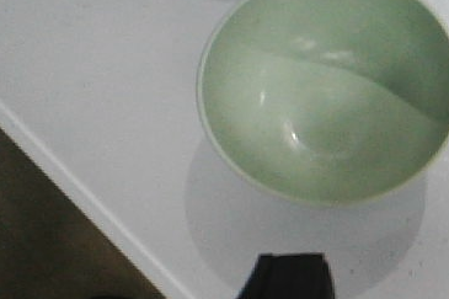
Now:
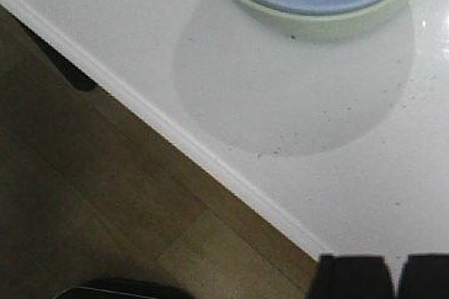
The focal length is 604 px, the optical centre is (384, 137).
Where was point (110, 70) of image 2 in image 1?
[108, 212]
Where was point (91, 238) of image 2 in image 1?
[97, 254]
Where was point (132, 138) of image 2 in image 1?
hidden
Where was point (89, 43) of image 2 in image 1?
[89, 180]
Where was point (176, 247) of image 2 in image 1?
hidden
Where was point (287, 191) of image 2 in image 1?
out of view
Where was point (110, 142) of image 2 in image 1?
hidden
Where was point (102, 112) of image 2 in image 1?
hidden
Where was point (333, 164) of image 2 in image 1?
out of view
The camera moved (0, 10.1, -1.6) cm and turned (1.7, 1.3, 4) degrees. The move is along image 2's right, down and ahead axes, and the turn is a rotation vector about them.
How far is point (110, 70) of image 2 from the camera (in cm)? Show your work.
Same point in image 1: (108, 212)
Lens distortion: small
Without the rotation = (108, 212) rotated by (-1.7, -1.3, -4) degrees = (97, 251)
Disparity in y = 251 - 70 = 181 px
Pixels from centre = 251 - 137 = 114 px
Depth = (focal length × move down - pixels from centre × move ahead) / disparity = (604 × 10.1 - 114 × (-1.6)) / 181 = (6100.4 - (-182.4)) / 181 = 6282.8 / 181 = 34.7 cm
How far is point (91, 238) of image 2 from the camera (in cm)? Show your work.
Same point in image 1: (97, 254)
Lens distortion: small
Without the rotation = (97, 254) rotated by (-1.7, -1.3, -4) degrees = (88, 295)
Disparity in y = 295 - 238 = 57 px
Pixels from centre = 295 - 137 = 158 px
Depth = (focal length × move down - pixels from centre × move ahead) / disparity = (604 × 10.1 - 158 × (-1.6)) / 57 = (6100.4 - (-252.8)) / 57 = 6353.2 / 57 = 111.5 cm
